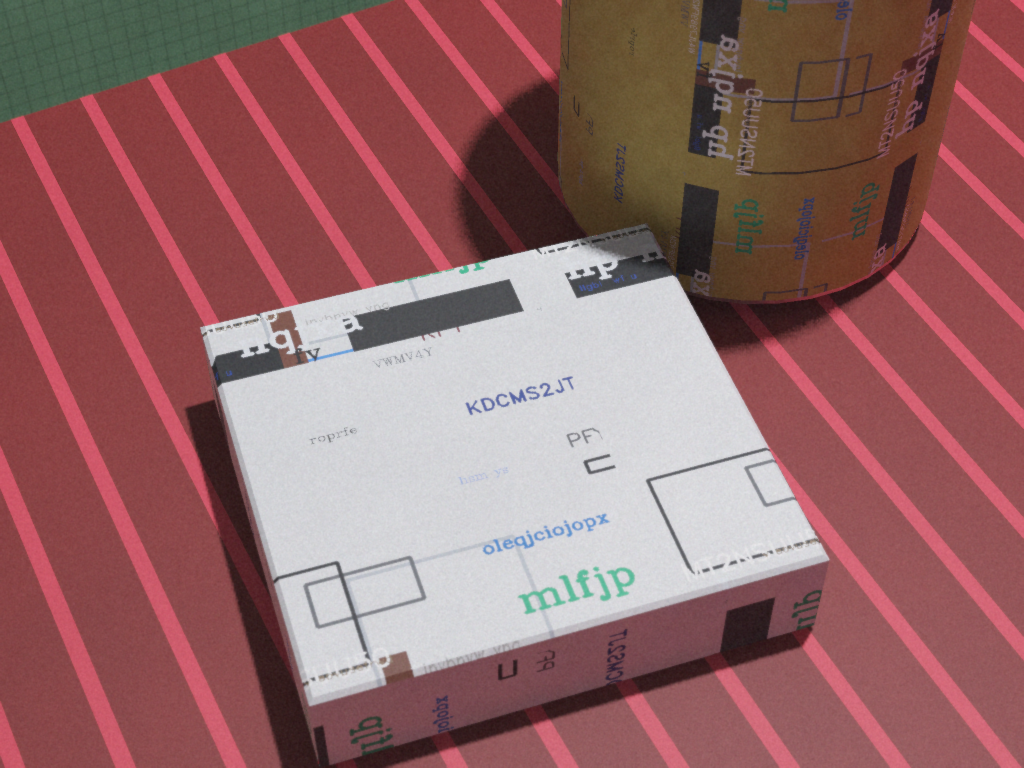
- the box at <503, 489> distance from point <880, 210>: 93mm.
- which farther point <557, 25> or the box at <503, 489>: Point <557, 25>.
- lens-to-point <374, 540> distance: 276mm.
